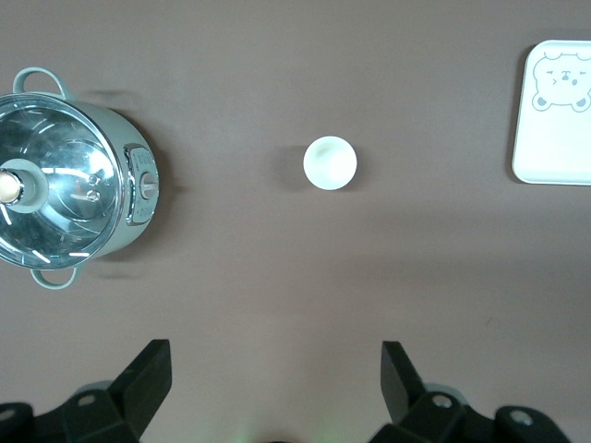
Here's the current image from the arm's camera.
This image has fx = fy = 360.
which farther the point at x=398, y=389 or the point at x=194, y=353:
The point at x=194, y=353
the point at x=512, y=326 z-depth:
64 cm
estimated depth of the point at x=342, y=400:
67 cm
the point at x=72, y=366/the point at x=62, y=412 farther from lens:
The point at x=72, y=366
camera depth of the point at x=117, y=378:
12 cm
